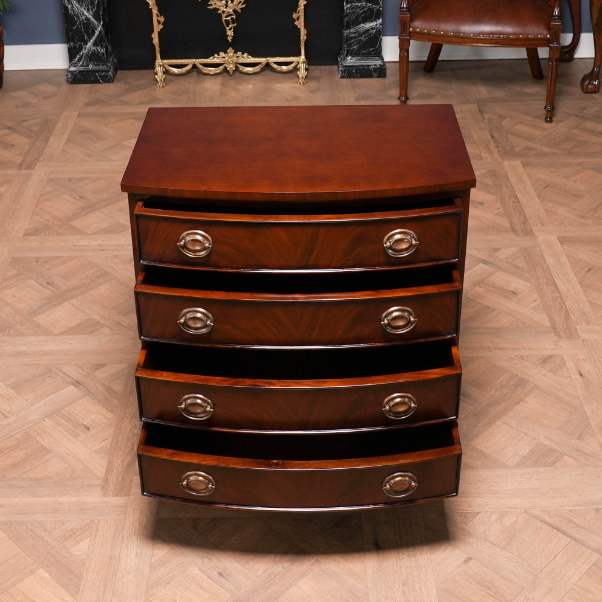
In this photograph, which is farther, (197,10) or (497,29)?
(197,10)

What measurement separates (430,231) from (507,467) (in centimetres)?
73

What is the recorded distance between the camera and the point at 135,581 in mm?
1851

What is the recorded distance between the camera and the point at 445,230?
1687 millimetres

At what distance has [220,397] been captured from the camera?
173cm

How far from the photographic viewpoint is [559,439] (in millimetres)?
2189

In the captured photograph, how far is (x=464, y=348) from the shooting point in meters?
2.50

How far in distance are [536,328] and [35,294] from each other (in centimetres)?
154

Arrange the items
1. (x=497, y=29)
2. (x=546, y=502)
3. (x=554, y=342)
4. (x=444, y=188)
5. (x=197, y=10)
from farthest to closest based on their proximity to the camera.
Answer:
(x=197, y=10), (x=497, y=29), (x=554, y=342), (x=546, y=502), (x=444, y=188)

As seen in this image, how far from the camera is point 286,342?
1.75m

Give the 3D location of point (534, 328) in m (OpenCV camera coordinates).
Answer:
(0.69, 0.08, 2.58)

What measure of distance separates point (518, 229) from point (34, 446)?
1780 mm

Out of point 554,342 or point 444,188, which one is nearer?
point 444,188

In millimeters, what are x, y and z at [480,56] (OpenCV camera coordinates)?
(929, -1266, 4539)

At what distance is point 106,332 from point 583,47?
10.4 ft

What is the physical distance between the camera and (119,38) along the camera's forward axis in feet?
14.5

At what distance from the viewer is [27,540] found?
76.5 inches

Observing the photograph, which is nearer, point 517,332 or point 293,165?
point 293,165

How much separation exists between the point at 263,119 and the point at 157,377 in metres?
0.64

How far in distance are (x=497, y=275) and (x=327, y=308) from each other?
4.19 ft

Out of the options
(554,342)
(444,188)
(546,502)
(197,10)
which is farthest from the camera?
(197,10)

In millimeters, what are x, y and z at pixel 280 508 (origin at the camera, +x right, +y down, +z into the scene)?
(-42, 423, 1789)

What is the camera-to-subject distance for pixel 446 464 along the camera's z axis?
1.76 m
